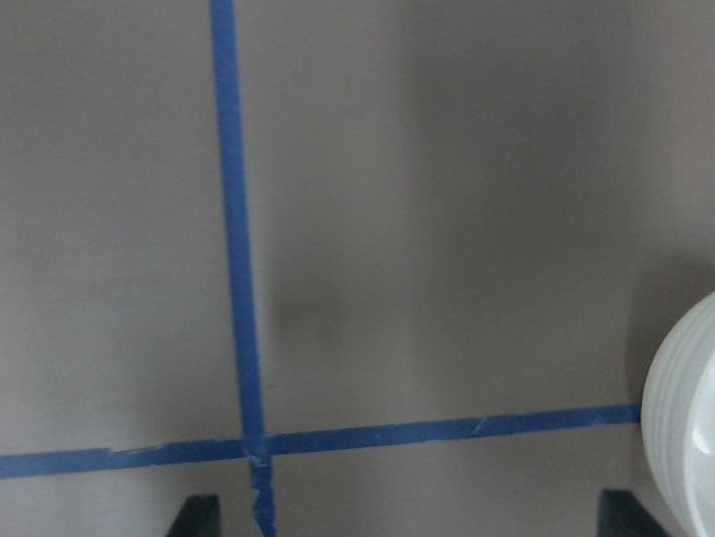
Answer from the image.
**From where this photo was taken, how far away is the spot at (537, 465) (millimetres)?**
342 mm from the camera.

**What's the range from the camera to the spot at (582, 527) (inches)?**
Close to 13.8 in.

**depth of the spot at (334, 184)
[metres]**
Roughly 0.313 m from the viewpoint.

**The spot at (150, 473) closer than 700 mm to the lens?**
yes

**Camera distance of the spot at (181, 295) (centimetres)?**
It's roughly 31.2 cm from the lens.

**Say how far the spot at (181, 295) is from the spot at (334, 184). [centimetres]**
~9.6 cm

